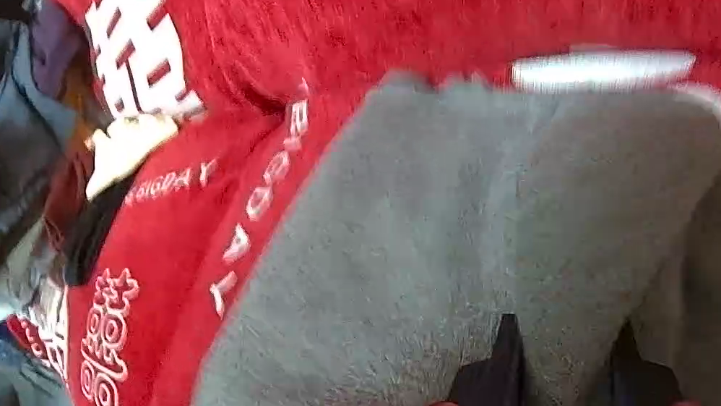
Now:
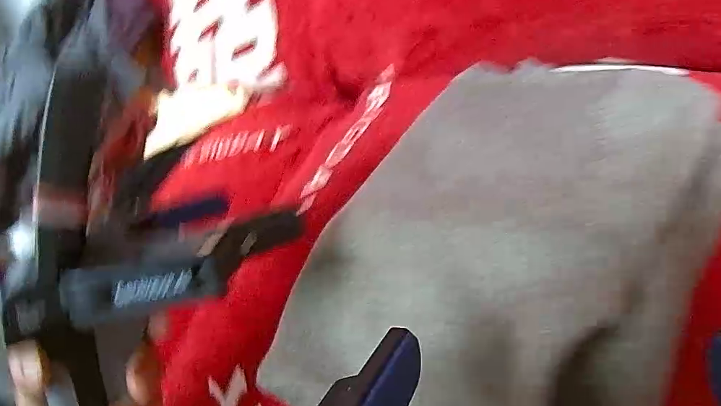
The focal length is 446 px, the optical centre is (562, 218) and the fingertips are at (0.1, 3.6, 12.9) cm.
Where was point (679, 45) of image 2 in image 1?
[691, 30]
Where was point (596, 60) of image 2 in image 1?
[566, 55]
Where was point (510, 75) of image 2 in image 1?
[430, 94]
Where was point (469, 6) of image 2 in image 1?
[378, 1]
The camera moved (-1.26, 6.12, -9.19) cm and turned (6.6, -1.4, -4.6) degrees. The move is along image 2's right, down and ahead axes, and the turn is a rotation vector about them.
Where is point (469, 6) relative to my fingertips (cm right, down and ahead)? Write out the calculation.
Match in image 1: (378, 1)
Lens distortion: too large to triangulate
Depth by eye ≈ 30.2 cm
Right of the camera ≈ -7.0 cm
Down from the camera ≈ -15.8 cm
From the fingertips = (right, down, depth) − fingertips = (-7.0, -15.8, 30.2) − (0.1, 3.6, 12.9) = (-7.1, -19.4, 17.3) cm
Would closing now pinch that exact spot? no
